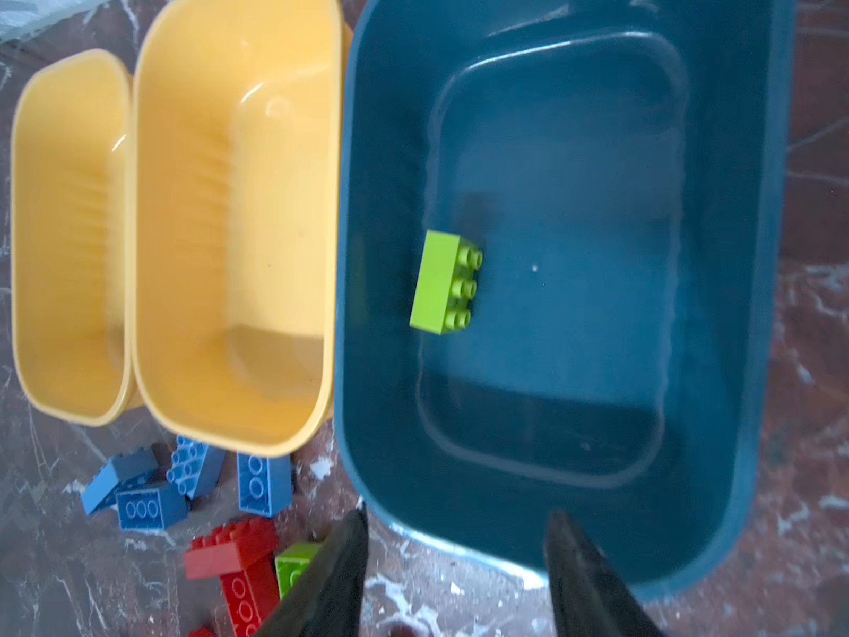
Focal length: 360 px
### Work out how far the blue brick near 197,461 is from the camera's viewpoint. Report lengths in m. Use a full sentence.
In camera coordinates, the blue brick near 197,461 has a depth of 0.284 meters.

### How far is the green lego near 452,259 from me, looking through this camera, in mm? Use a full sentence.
Along the camera's viewing axis, the green lego near 452,259 is 181 millimeters out.

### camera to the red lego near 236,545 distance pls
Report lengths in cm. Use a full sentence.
The z-distance from the camera to the red lego near 236,545 is 25.3 centimeters.

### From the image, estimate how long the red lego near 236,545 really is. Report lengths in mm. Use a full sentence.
Tip to tip, the red lego near 236,545 measures about 71 millimeters.

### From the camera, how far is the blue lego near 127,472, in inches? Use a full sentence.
From the viewpoint of this photo, the blue lego near 127,472 is 12.3 inches away.

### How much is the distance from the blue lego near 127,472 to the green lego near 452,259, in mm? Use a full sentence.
Measured in 3D, the distance from the blue lego near 127,472 to the green lego near 452,259 is 347 millimeters.

